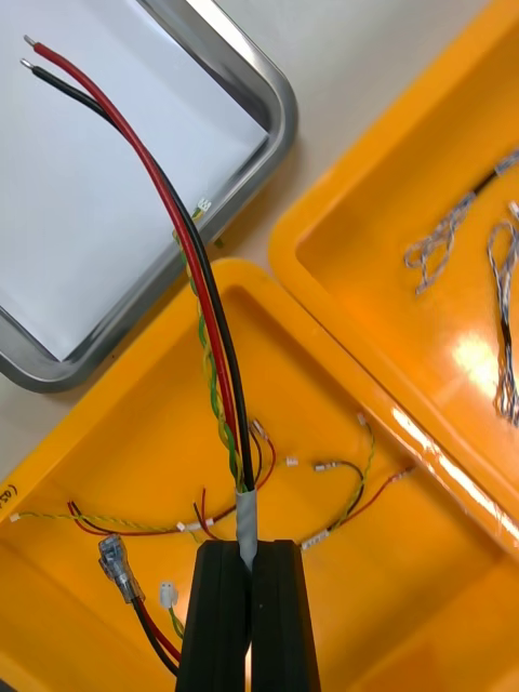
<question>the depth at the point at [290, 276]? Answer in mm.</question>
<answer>235 mm</answer>
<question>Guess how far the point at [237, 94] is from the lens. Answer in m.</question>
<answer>0.274 m</answer>
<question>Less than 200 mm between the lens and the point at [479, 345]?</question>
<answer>No</answer>
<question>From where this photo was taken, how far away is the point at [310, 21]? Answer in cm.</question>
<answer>27.3 cm</answer>
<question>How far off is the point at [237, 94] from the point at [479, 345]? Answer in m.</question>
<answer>0.241 m</answer>
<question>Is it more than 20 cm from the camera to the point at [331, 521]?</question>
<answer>Yes</answer>
